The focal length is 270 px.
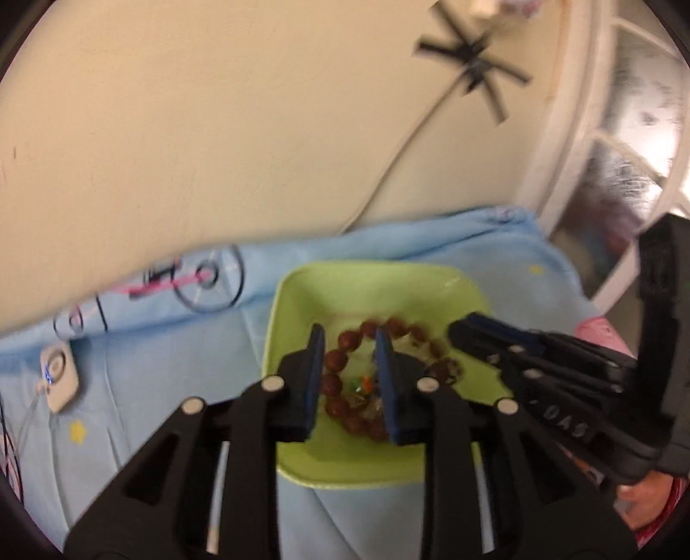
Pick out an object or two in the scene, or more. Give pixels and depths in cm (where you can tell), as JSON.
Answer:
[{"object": "lime-green square tray", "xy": [367, 288], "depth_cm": 23.9}, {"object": "pale blue cartoon-print cloth", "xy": [172, 387], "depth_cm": 17.1}, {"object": "cable", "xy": [388, 172]}]

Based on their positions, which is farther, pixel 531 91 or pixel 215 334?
pixel 531 91

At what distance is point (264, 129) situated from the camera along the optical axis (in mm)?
185

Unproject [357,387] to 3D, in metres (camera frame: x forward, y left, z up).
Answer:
(0.190, -0.007, -0.087)

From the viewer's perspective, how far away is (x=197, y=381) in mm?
181

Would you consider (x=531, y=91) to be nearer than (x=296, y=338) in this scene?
No

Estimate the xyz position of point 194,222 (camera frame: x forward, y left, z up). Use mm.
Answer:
(208, 138, 46)

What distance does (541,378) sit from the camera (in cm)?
8.4

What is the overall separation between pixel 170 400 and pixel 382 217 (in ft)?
0.965

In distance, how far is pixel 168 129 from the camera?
14.4cm

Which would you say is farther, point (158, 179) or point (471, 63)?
point (471, 63)

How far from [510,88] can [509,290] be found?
0.941ft

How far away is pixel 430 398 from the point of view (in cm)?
7.0

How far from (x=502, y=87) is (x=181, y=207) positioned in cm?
40.6

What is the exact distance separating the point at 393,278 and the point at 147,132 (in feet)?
0.794

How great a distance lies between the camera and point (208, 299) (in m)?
0.218

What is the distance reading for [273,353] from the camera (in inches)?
6.55

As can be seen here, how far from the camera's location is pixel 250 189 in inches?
8.50
